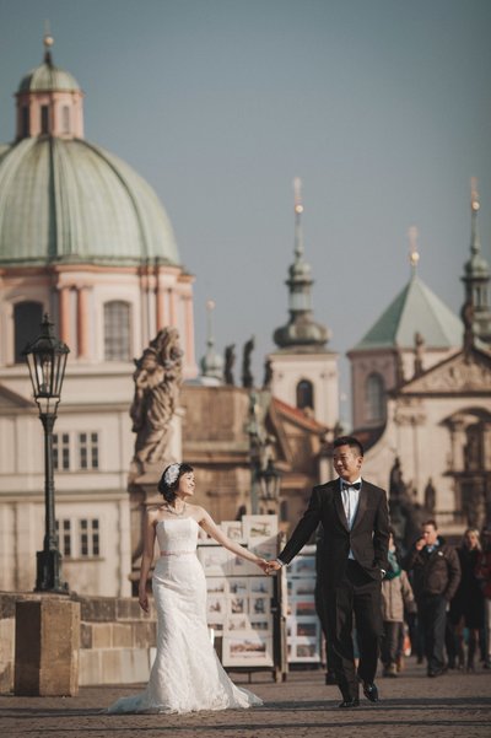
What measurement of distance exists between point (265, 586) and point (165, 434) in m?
10.5

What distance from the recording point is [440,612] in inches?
1037

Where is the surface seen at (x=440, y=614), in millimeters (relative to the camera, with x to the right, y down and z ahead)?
(1821, 2298, 26328)

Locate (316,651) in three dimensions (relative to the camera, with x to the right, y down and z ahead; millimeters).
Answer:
(655, 2619, 26094)

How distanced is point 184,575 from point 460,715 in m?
2.10

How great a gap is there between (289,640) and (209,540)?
2.27 m

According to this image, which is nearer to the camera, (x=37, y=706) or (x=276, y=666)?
(x=37, y=706)

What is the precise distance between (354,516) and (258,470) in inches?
1402

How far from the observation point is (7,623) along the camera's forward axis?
22.7 meters

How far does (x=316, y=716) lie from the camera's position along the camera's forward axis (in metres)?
17.8

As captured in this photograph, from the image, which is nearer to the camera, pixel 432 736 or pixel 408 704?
pixel 432 736

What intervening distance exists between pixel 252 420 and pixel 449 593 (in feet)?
124

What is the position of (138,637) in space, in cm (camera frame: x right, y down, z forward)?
(-105, 263, 2756)

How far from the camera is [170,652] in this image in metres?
18.5

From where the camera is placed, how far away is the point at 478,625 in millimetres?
28250

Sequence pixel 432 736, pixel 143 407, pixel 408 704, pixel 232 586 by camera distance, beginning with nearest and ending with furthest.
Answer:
pixel 432 736 < pixel 408 704 < pixel 232 586 < pixel 143 407

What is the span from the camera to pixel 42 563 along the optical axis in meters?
25.5

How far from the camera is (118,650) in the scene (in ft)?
86.4

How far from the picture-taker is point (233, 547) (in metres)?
18.8

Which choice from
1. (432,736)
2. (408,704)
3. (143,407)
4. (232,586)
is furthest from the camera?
(143,407)

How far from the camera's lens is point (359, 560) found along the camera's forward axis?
696 inches

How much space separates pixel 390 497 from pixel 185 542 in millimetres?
46939
